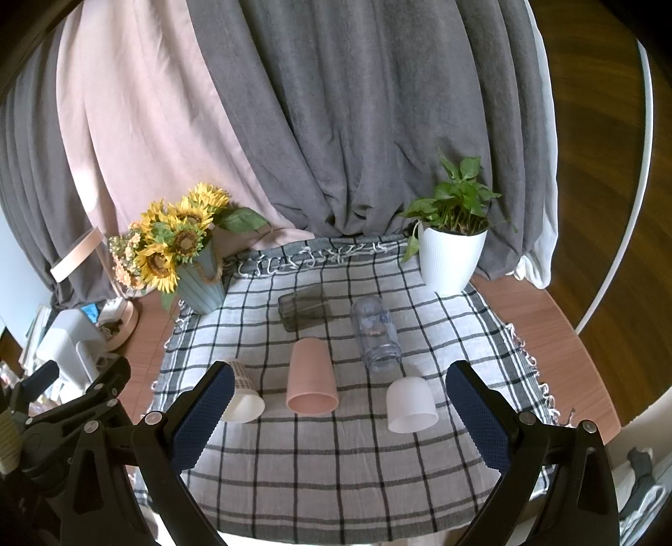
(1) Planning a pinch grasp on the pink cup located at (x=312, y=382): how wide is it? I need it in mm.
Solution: For the pink cup located at (x=312, y=382), the width is 68 mm.
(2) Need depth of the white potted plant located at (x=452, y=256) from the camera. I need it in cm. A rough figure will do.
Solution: From the viewpoint of this photo, the white potted plant located at (x=452, y=256) is 44 cm away.
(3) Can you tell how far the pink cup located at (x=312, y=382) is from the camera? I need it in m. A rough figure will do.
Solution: Seen from the camera, the pink cup located at (x=312, y=382) lies at a depth of 0.33 m.
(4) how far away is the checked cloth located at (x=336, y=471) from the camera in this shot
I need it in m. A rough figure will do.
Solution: Looking through the camera, the checked cloth located at (x=336, y=471) is about 0.29 m away.
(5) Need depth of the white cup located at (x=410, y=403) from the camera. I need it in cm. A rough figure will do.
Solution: The range from the camera to the white cup located at (x=410, y=403) is 30 cm.
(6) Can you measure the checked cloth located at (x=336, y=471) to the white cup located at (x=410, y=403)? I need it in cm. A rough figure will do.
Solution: Measured point to point, the checked cloth located at (x=336, y=471) and the white cup located at (x=410, y=403) are 14 cm apart.
